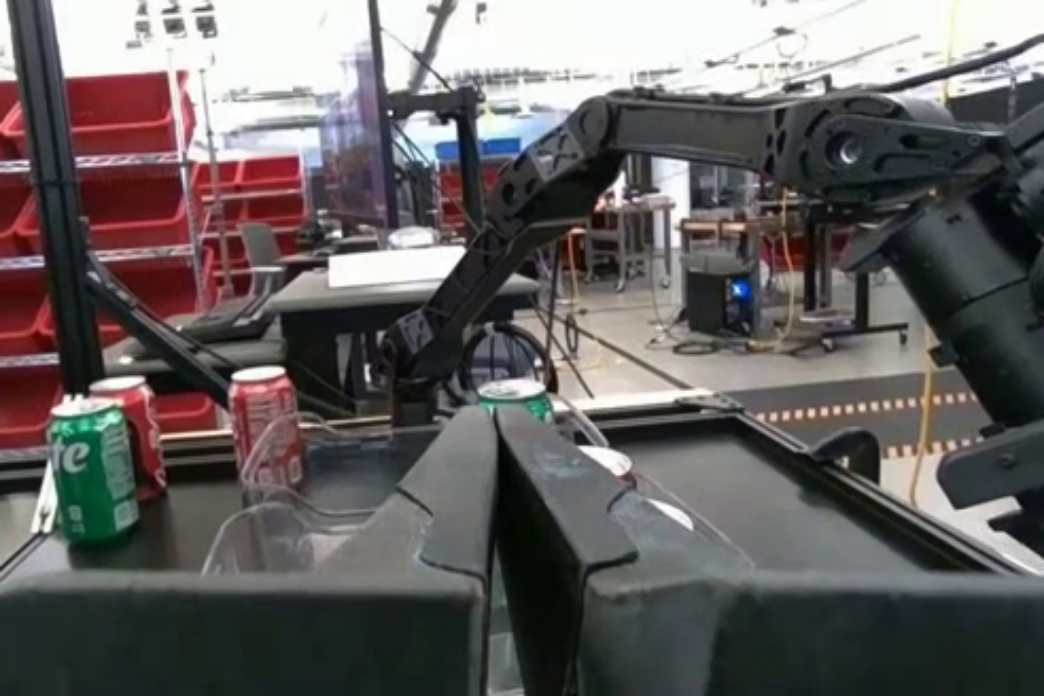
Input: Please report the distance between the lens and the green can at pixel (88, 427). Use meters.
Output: Roughly 0.615 meters from the viewpoint.
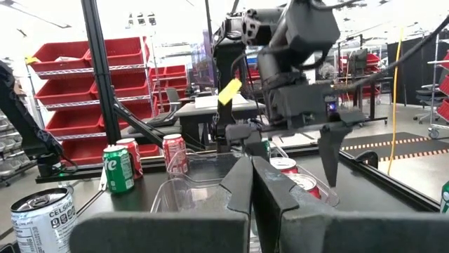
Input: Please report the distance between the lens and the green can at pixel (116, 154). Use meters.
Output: Roughly 0.614 meters from the viewpoint.
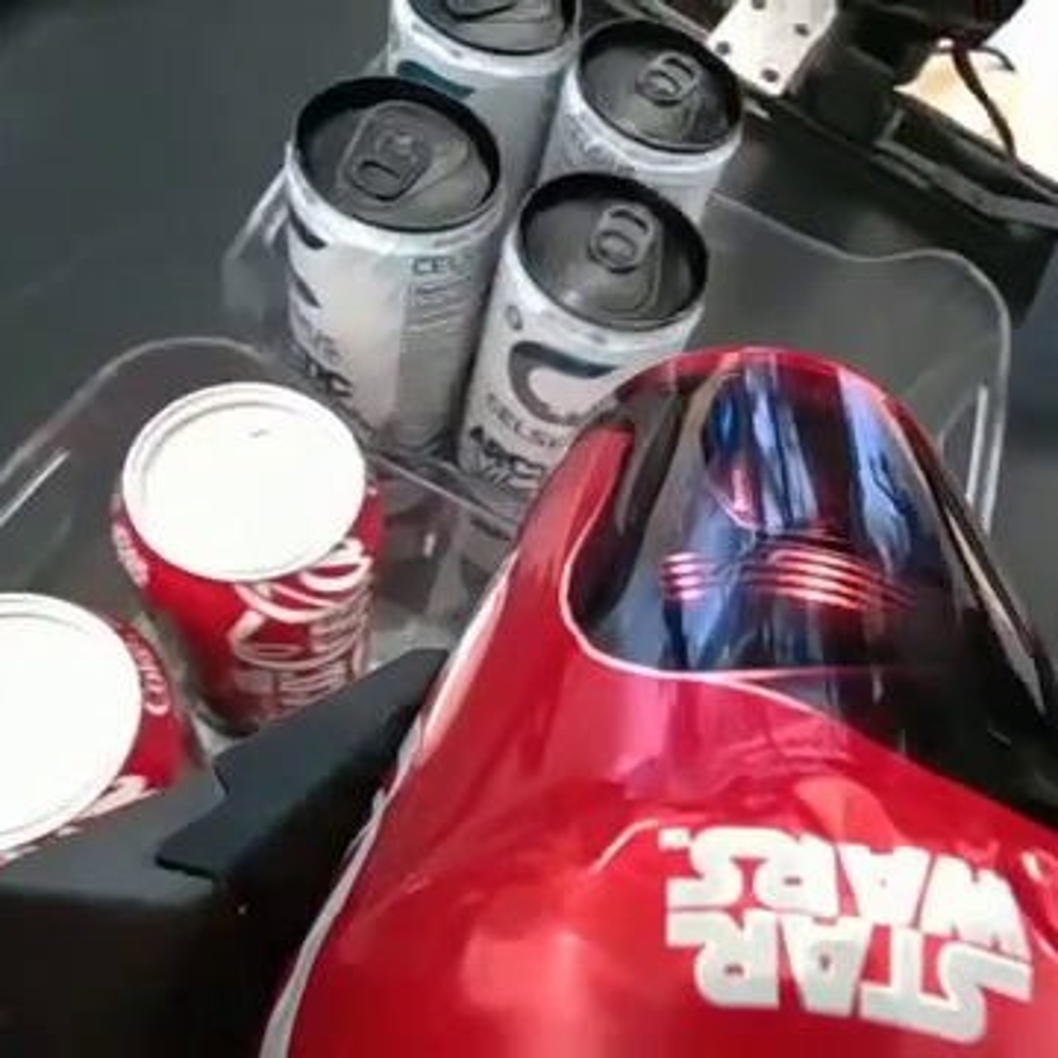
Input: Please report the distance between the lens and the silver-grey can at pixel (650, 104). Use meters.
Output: Roughly 0.290 meters from the viewpoint.
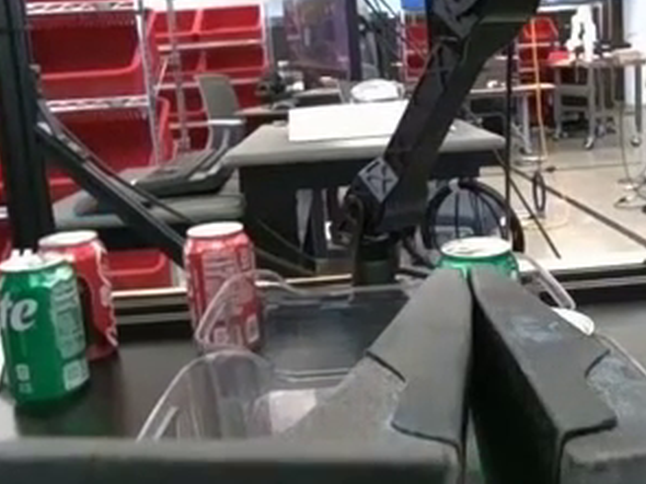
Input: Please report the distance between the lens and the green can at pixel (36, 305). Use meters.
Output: Roughly 0.613 meters from the viewpoint.
